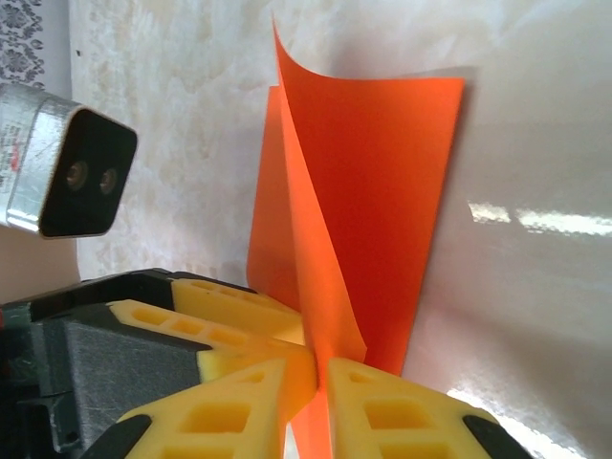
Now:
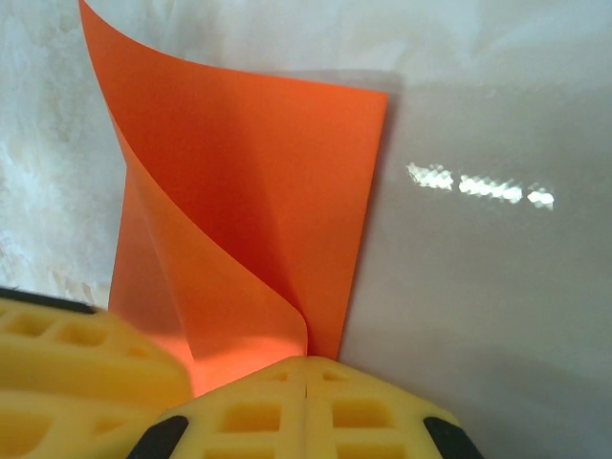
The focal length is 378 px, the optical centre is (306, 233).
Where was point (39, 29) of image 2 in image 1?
[194, 81]
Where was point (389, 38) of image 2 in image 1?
[443, 36]
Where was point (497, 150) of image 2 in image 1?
[522, 94]
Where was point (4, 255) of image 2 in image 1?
[147, 259]
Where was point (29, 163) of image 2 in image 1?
[175, 180]
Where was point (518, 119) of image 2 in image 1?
[535, 69]
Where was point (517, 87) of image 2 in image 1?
[532, 48]
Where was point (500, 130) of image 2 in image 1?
[523, 80]
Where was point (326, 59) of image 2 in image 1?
[401, 58]
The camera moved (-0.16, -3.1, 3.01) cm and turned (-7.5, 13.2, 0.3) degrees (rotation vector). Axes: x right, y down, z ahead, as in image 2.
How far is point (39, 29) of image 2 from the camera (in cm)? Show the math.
Match in image 1: (194, 81)
Lens distortion: small
Corrected for the turn = (194, 81) rotated by (7.5, -13.2, -0.3) degrees = (77, 0)
Shift in x = 77 − 39 = 38 px
Pixels from centre = 77 − 306 = -229 px
Depth = (focal length × move right − pixels from centre × move ahead) / shift = (378 × (-0.16) − (-229) × 3.01) / 38 = (-60.48 − (-689.29)) / 38 = 628.81 / 38 = 16.5 cm
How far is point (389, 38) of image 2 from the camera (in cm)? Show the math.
Match in image 1: (443, 36)
Lens distortion: small
Corrected for the turn = (443, 36) rotated by (7.5, -13.2, -0.3) degrees = (356, -19)
Shift in y = -19 − 38 = -57 px
Pixels from centre = -19 − 233 = -252 px
Depth = (focal length × move down − pixels from centre × move ahead) / shift = (378 × (-3.1) − (-252) × 3.01) / (-57) = (-1171.8 − (-758.52)) / (-57) = -413.28 / (-57) = 7.3 cm
